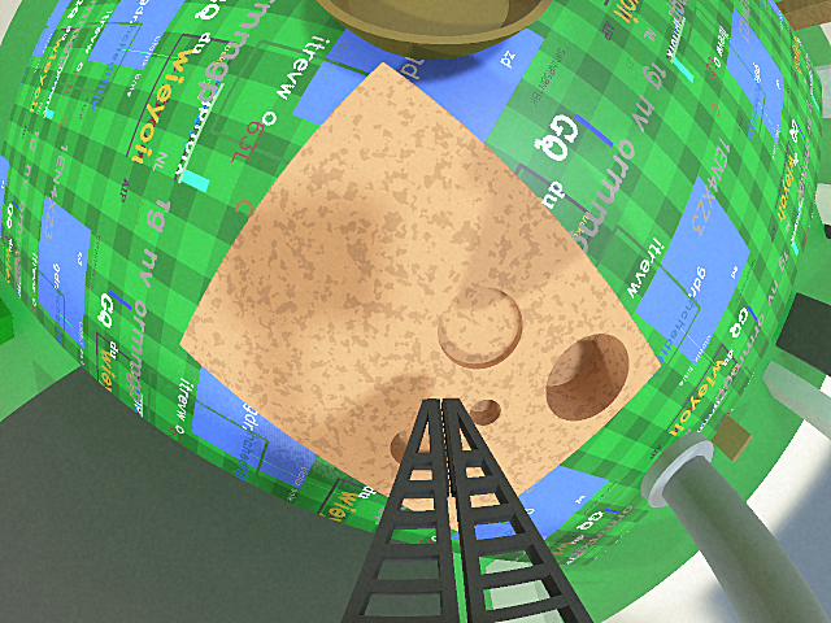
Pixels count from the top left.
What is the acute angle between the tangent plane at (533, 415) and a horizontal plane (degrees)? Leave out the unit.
0
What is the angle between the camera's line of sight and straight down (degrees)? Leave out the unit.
17
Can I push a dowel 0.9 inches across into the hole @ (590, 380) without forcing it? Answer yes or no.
Yes
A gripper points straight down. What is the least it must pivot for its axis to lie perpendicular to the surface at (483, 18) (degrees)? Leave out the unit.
0
